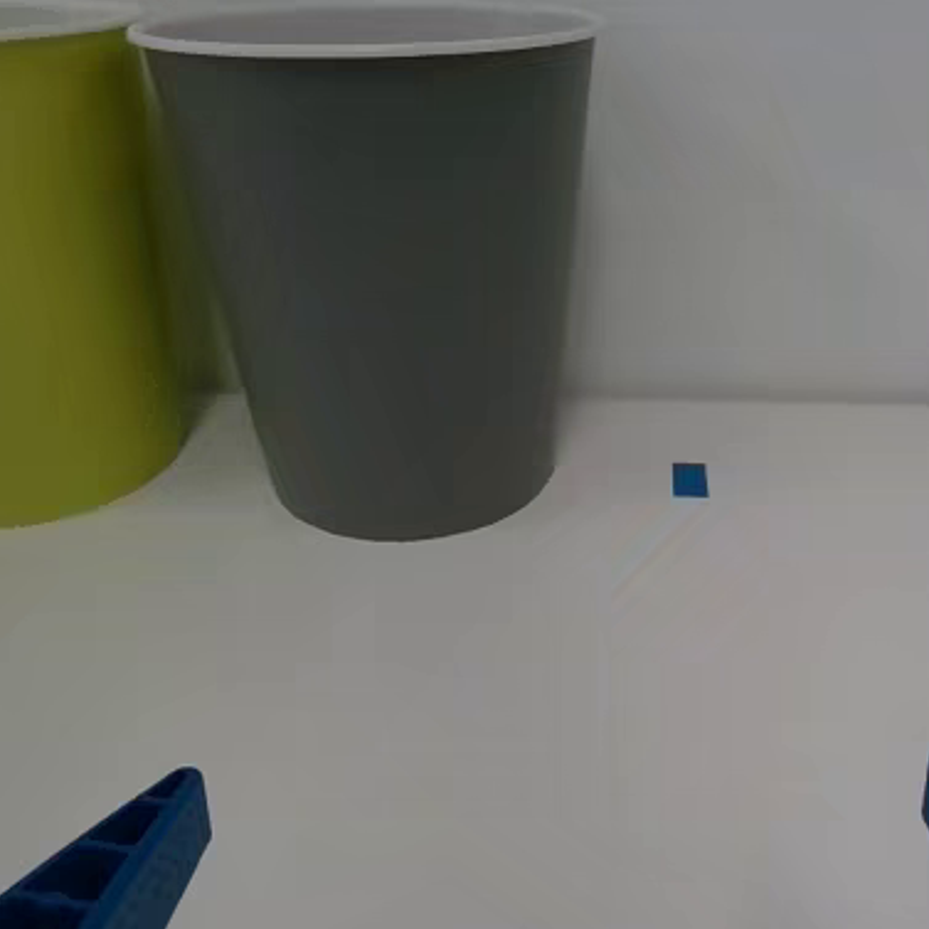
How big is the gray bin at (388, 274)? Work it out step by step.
Real size ≈ 28.5 cm
Opposite edges: (362, 8), (362, 538)
Apparent size = 538 − 8 = 530 px
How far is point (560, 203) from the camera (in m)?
0.438
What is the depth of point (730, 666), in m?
0.408
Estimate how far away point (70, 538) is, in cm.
48.4
